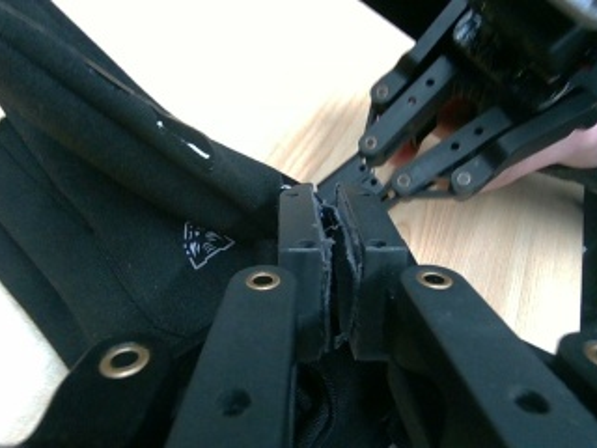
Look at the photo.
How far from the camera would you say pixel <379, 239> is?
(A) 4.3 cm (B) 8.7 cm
(B)
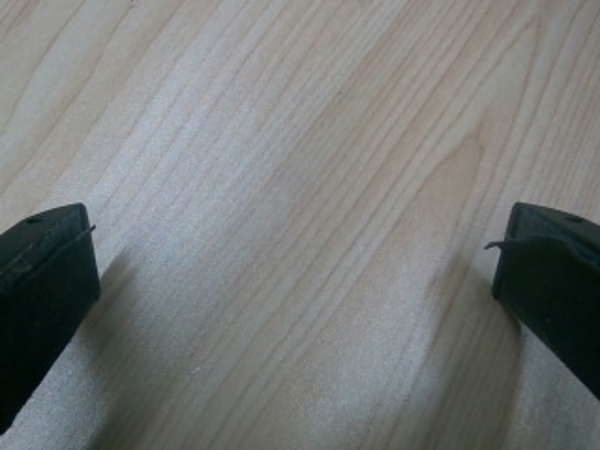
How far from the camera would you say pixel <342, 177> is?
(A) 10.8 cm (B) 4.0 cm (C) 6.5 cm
(A)
